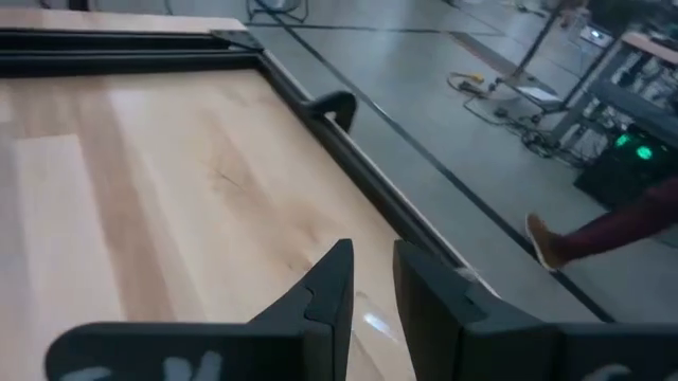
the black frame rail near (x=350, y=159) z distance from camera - 1.2 feet
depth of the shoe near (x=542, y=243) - 5.3 feet
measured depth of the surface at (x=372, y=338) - 0.8 feet
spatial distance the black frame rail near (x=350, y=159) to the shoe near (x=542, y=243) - 5.3 feet
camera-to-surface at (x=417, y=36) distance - 11.7 feet
